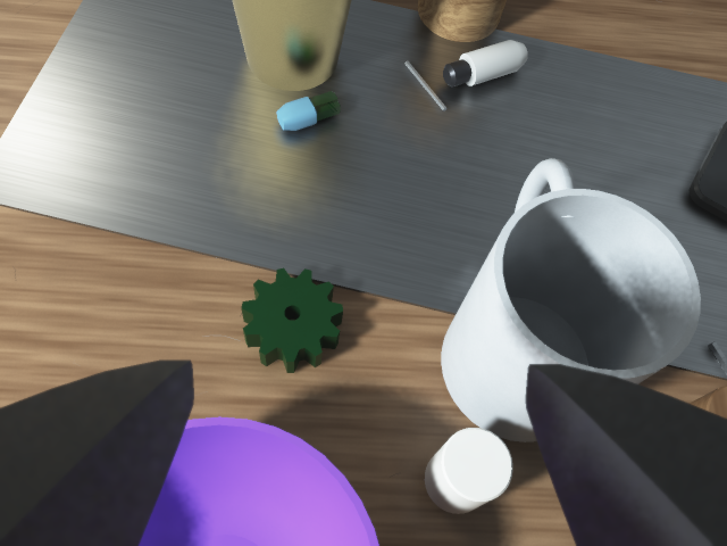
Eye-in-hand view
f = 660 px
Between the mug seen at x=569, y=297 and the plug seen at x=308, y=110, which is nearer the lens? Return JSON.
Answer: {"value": "mug"}
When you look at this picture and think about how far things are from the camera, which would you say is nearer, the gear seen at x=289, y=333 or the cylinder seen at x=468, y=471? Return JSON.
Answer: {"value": "cylinder"}
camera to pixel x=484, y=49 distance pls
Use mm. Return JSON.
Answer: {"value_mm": 389}
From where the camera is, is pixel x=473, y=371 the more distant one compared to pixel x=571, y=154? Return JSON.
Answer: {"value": false}
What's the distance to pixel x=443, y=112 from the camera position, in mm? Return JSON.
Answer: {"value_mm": 389}
